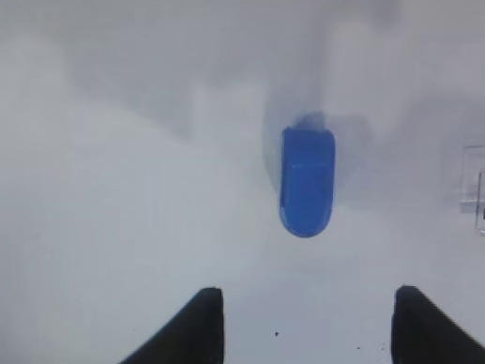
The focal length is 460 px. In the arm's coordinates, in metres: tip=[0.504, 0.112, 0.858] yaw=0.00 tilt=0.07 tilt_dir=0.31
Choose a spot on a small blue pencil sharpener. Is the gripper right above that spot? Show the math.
Small blue pencil sharpener: pixel (307, 148)
Spot straight below the gripper: (298, 241)
Error right in the image ≈ 0.004 m
Error up in the image ≈ 0.032 m
Image right, in the arm's axes = (cos(yaw), sin(yaw)) = (cos(0.00), sin(0.00)) = (1.000, 0.000)
Image up, in the arm's axes = (-sin(yaw), cos(yaw)) = (0.000, 1.000)
Move = error right × image right + error up × image up = 0.004 × (1.000, 0.000) + 0.032 × (0.000, 1.000) = (0.004, 0.032) m
New position = tip + move = (0.504, 0.112) + (0.004, 0.032) = (0.508, 0.144) m
Length of the move = √(0.004² + 0.032²) = 0.032 m
Lined up (within 0.02 m)? 0.032 ≥ 0.02, so no
